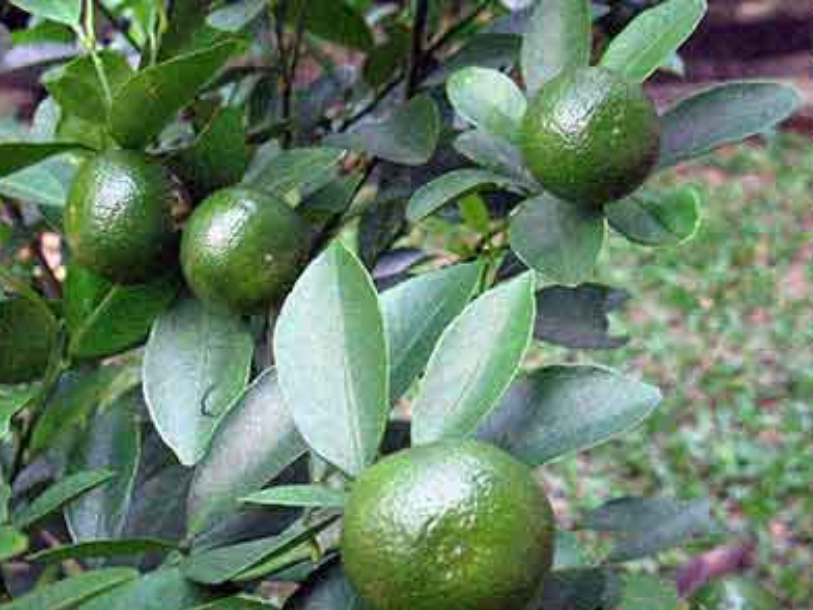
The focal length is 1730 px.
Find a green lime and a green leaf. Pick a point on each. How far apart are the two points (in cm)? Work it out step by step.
Green lime: at (449, 540), depth ≈ 29.9 cm
Green leaf: at (341, 347), depth ≈ 33.1 cm
Difference across the image ≈ 3.8 cm
Depth difference = 33.1 − 29.9 = 3.2 cm
Total distance = √(difference across the image² + depth difference²) = √(3.8² + 3.2²) = 5.0 cm
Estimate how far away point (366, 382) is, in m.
0.328
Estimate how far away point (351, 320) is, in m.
0.331
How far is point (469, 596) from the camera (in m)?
0.297
